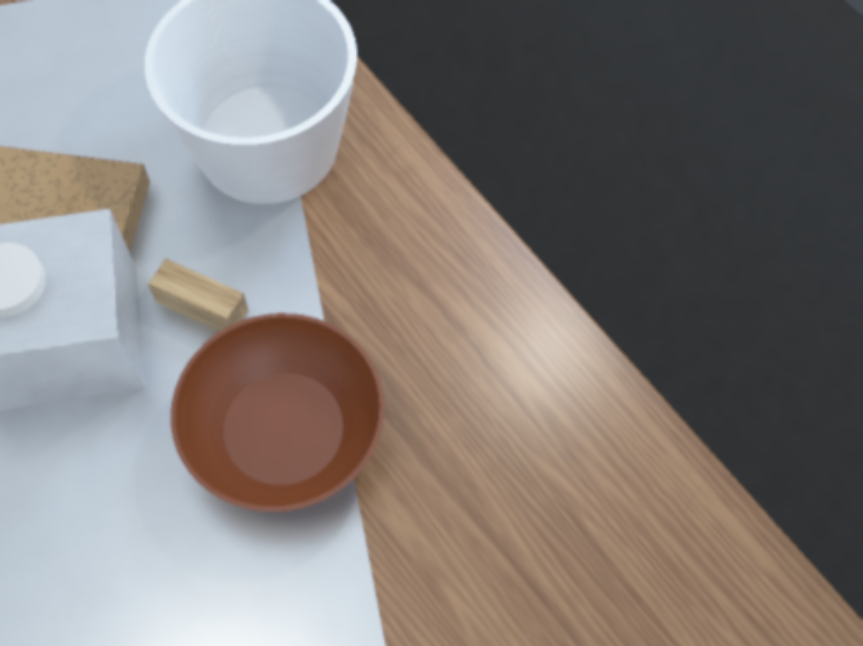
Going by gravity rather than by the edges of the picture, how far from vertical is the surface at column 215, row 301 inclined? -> 89°
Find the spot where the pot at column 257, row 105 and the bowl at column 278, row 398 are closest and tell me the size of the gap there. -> 10 cm
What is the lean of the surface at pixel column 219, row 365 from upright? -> 37°
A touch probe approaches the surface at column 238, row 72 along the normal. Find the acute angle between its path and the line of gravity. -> 78°
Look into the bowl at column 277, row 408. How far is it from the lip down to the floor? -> 3 cm
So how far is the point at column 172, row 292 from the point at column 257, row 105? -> 17 cm
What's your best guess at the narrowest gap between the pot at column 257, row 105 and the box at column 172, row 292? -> 7 cm
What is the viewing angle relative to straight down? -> 26°
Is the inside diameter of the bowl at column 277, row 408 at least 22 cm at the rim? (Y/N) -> N
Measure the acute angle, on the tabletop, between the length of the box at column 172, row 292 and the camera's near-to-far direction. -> 66°
